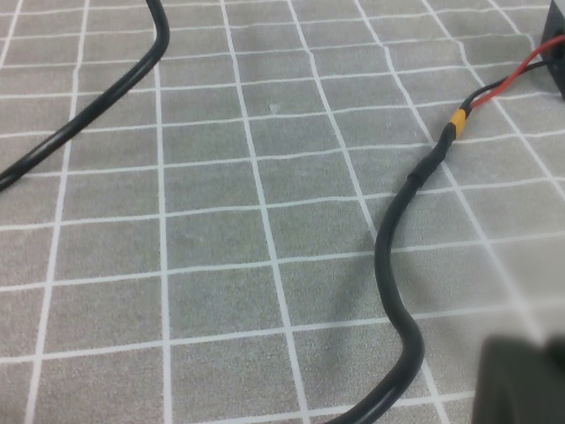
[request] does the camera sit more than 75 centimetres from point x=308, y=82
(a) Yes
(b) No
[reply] (b) No
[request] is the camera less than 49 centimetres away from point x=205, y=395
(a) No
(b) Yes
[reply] (b) Yes
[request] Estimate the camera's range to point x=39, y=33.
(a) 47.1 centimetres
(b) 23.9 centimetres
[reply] (a) 47.1 centimetres
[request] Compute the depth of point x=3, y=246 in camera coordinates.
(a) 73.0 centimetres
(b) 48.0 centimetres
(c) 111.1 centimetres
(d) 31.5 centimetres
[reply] (d) 31.5 centimetres
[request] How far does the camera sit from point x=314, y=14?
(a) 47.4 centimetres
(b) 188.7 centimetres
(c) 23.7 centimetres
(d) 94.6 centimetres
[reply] (a) 47.4 centimetres
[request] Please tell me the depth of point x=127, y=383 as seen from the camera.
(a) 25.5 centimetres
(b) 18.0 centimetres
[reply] (a) 25.5 centimetres
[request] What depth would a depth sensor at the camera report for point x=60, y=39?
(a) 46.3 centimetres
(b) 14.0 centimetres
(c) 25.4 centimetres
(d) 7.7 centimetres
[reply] (a) 46.3 centimetres
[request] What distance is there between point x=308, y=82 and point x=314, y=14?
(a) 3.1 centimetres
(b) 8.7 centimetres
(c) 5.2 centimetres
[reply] (b) 8.7 centimetres
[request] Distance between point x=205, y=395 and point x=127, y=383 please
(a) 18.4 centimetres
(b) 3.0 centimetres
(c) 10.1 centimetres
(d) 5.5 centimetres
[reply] (b) 3.0 centimetres
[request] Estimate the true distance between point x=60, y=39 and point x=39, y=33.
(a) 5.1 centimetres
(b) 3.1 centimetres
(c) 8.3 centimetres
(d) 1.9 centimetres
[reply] (d) 1.9 centimetres
